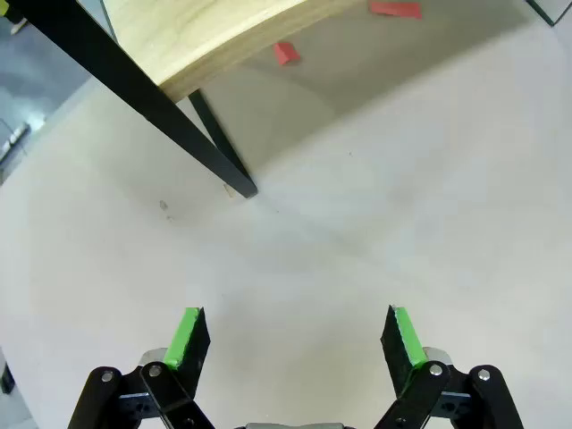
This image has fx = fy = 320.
The camera sees the thin black leg at x=135, y=94 at a depth of 8.8 cm.
The camera sees point x=267, y=273 at a depth of 24.3 cm.
From where the picture was taken, point x=355, y=219 is about 24.0 cm away.
From the lens, point x=126, y=119 is about 27.8 cm away.
